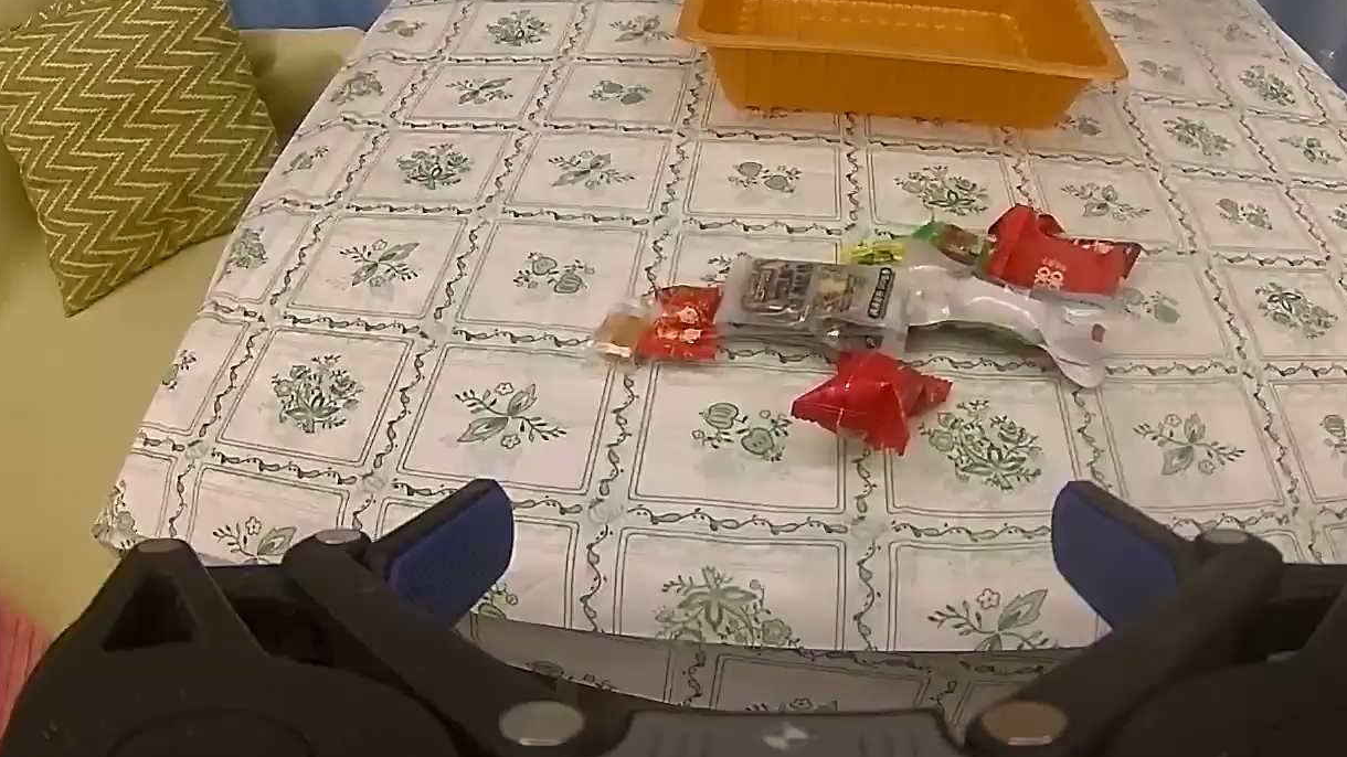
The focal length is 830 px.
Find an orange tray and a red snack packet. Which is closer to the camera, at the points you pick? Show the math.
Orange tray: pixel (814, 14), depth ~ 61.2 cm
Red snack packet: pixel (874, 393), depth ~ 31.1 cm
Comparison: 31.1 < 61.2
Closer to the camera: red snack packet
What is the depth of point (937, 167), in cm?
48.2
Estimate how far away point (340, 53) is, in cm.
96.3
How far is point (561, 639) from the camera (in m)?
0.281
